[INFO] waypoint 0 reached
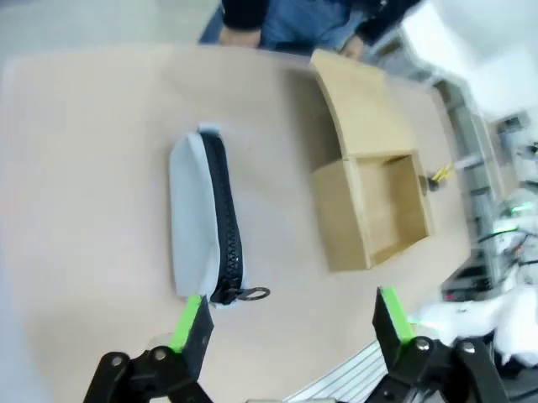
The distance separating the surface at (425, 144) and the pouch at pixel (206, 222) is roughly 72.9 cm.
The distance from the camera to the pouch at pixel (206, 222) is 33.0 cm.
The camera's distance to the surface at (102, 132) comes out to 35.4 cm.
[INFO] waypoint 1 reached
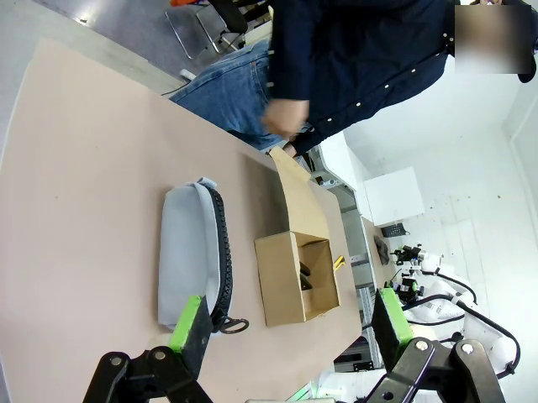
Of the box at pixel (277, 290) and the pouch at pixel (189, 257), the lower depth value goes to the pouch.
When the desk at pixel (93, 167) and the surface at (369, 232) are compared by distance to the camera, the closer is the desk at pixel (93, 167).
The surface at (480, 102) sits 240.6 cm from the camera.
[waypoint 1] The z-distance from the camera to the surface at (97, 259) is 32.1 cm.
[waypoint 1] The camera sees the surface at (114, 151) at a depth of 38.4 cm.
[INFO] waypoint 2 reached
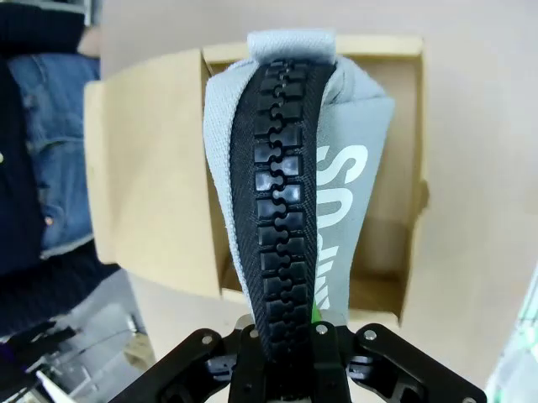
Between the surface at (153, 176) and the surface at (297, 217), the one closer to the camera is the surface at (297, 217).
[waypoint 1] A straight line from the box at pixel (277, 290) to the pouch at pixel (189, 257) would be 25.8 cm long.
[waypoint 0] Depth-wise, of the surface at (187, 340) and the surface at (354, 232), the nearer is the surface at (187, 340).
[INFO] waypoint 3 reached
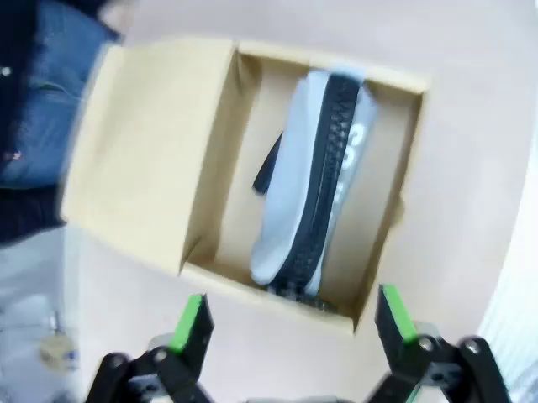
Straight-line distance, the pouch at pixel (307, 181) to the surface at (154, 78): 20.0 cm.
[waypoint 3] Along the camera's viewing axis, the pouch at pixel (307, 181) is 23.7 cm out.
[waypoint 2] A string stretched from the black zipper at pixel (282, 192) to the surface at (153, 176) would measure 25.0 cm.
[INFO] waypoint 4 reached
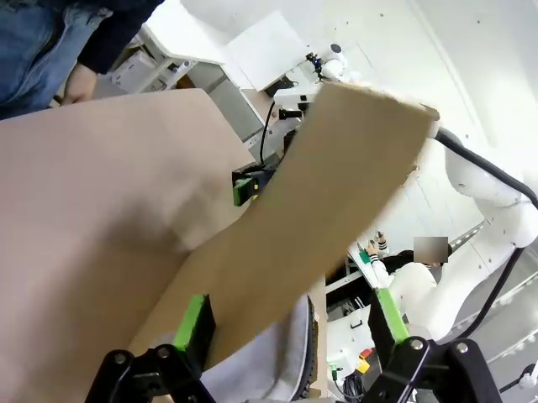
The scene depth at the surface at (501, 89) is 251.3 cm.
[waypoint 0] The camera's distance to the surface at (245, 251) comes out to 44.2 cm.
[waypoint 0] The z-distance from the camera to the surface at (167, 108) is 41.0 cm.
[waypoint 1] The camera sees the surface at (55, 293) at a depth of 26.1 cm.
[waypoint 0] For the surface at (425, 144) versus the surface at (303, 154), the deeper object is the surface at (425, 144).
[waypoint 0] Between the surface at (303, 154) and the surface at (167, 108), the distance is 24.9 cm.
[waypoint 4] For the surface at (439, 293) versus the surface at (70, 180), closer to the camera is the surface at (70, 180).
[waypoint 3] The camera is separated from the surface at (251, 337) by 37.2 cm.
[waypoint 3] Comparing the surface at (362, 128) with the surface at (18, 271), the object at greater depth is the surface at (18, 271).
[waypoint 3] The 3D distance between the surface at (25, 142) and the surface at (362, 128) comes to 48.9 cm.
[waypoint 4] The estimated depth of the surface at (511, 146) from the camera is 260.2 cm.
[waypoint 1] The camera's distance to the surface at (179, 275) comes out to 37.7 cm.
